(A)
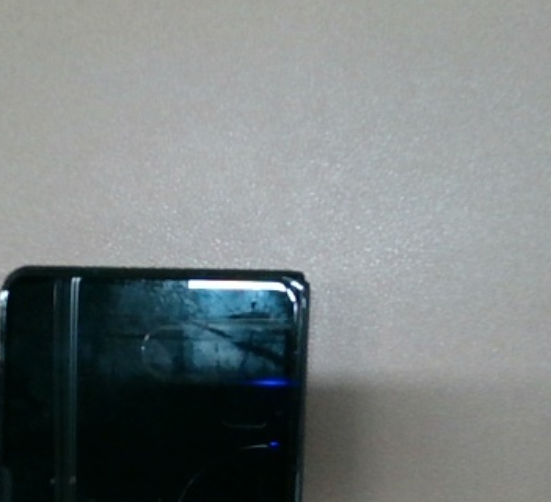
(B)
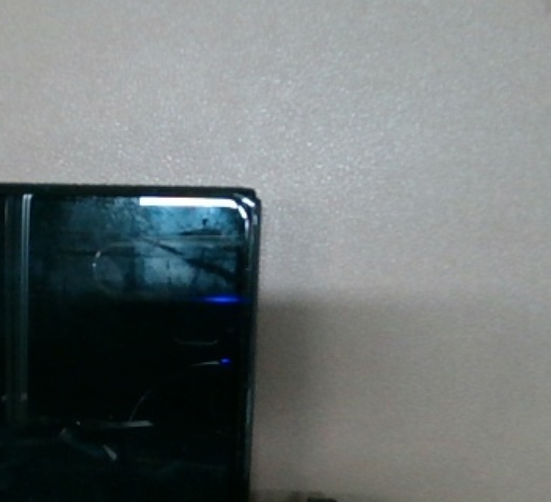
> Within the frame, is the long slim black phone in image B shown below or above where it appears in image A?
above
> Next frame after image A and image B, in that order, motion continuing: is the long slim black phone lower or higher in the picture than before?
higher
